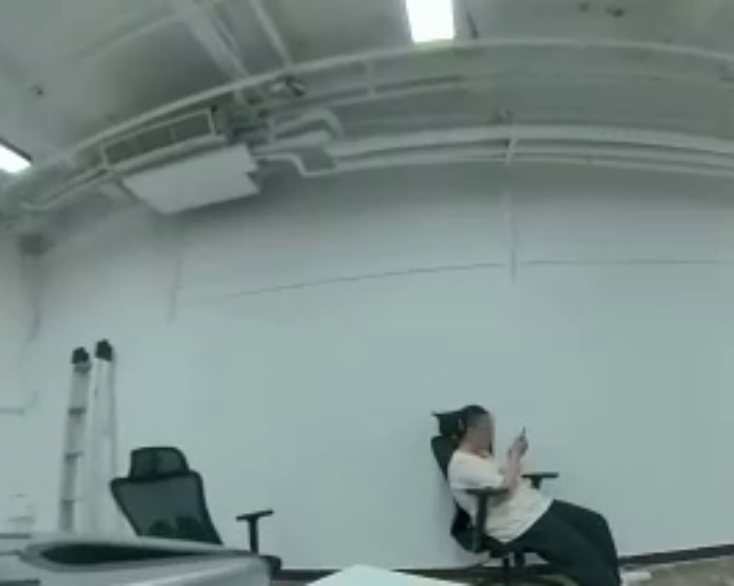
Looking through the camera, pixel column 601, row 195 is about 277 cm away.
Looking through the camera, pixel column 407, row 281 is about 285 cm away.
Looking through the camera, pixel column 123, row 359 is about 319 cm away.
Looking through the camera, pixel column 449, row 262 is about 284 cm away.
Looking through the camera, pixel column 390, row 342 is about 275 cm away.
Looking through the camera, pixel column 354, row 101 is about 276 cm away.
